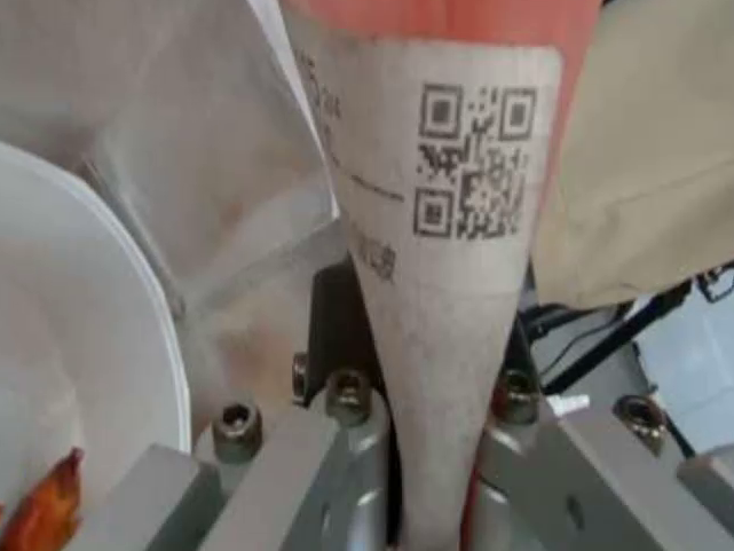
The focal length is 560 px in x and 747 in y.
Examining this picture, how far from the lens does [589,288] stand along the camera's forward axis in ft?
2.875

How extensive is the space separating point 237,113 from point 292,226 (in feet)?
0.165

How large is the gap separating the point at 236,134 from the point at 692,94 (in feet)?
2.259

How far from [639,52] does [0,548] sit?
82.6 centimetres

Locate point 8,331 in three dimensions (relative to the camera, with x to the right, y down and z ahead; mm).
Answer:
(-200, 23, 301)

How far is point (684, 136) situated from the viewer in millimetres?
746

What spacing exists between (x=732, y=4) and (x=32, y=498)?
0.852m

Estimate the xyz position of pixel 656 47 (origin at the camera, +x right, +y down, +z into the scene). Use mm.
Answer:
(397, -235, 763)

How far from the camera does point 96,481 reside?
32.1 centimetres

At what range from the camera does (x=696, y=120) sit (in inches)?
29.04

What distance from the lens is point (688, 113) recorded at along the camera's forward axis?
2.434ft

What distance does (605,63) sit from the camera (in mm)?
797

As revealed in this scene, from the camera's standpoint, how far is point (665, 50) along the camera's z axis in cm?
75.5

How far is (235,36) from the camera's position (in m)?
0.245
